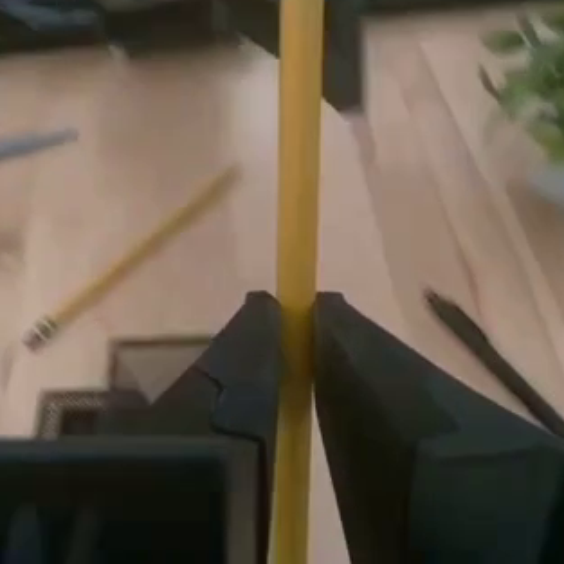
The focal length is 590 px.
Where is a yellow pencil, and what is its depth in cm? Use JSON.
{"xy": [80, 303], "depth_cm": 36.5}
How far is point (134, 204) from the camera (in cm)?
40.9
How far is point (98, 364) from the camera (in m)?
0.343
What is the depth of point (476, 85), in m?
0.455
